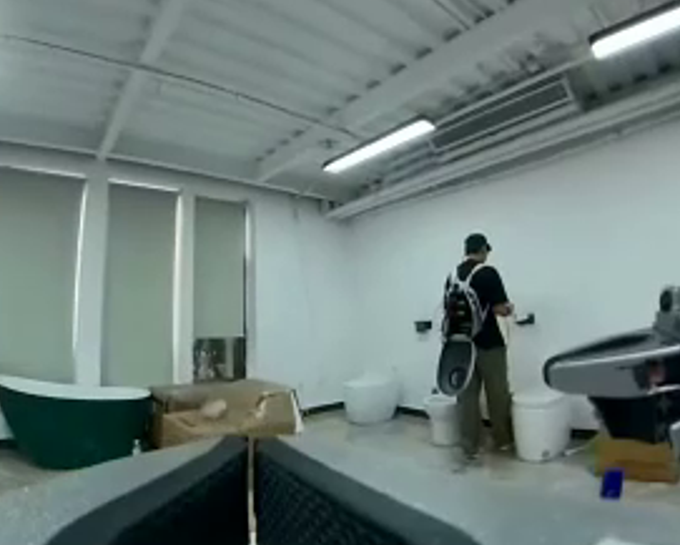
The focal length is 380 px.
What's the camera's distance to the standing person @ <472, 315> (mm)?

2865

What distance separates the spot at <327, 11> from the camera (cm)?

199.7

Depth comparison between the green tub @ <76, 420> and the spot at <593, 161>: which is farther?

spot at <593, 161>

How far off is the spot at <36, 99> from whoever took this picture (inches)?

87.5

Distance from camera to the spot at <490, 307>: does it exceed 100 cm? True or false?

True

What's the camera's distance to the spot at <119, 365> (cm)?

320.6

